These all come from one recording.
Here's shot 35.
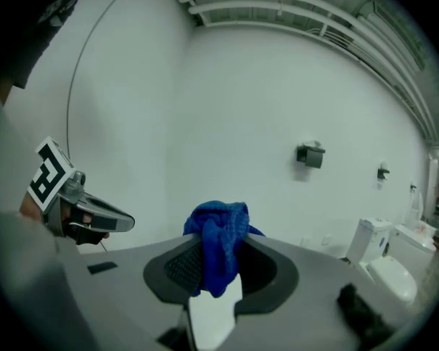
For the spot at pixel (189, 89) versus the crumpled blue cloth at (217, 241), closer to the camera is the crumpled blue cloth at (217, 241).
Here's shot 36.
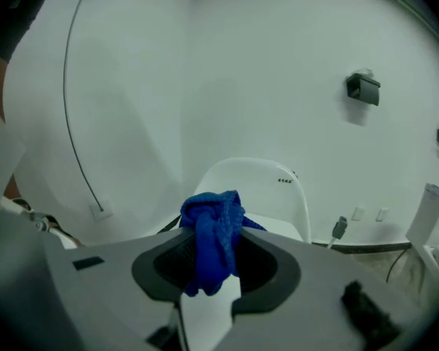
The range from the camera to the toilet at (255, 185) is 16.1 in.
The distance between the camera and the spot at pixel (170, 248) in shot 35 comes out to 2.5 in.
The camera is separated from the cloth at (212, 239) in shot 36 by 3.1 in.
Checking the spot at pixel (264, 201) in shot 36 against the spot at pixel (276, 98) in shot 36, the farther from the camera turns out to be the spot at pixel (276, 98) in shot 36.
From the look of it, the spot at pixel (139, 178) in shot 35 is 25.9 in from the camera.
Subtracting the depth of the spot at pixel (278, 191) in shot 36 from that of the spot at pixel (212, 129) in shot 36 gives 12.9 in.
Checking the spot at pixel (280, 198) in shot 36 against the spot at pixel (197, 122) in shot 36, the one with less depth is the spot at pixel (280, 198) in shot 36.
